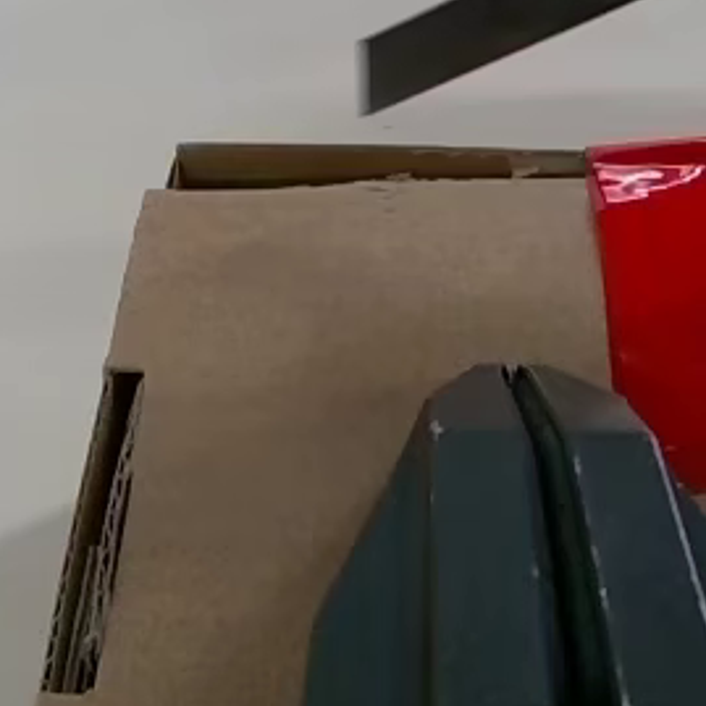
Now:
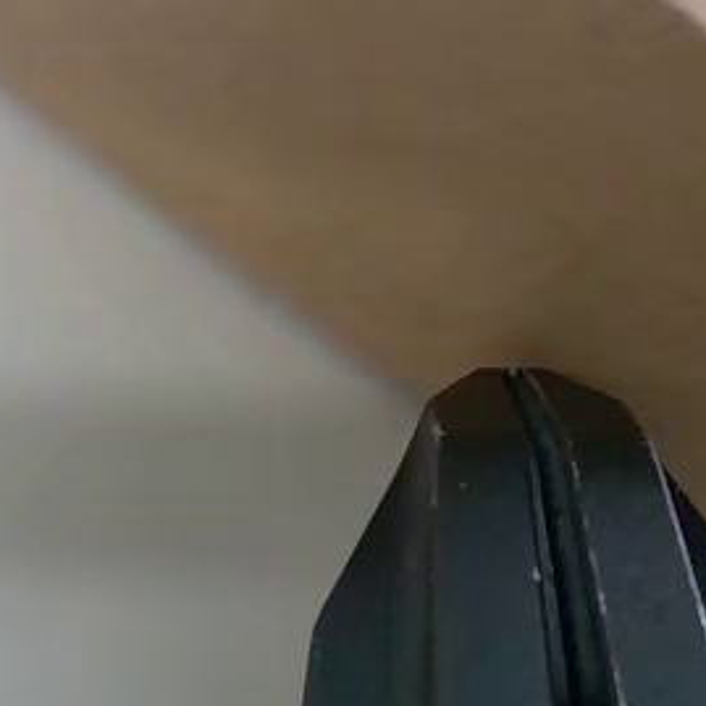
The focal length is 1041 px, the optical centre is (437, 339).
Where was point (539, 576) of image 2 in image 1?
on the gripper
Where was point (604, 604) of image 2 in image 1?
on the gripper
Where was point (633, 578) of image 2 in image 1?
on the gripper
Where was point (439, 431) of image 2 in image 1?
on the gripper
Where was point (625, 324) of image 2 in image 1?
out of view
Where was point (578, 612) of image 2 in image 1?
on the gripper
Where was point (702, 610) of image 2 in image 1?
on the gripper
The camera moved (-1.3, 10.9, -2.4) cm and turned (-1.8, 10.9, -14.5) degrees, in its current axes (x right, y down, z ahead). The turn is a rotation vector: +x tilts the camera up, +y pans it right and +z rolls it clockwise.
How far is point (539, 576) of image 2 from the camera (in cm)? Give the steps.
In image 1: it moves with the camera, so can't triangulate
Depth ~ 6.3 cm
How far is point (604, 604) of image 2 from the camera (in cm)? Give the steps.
In image 1: it moves with the camera, so can't triangulate
Depth ~ 6.0 cm
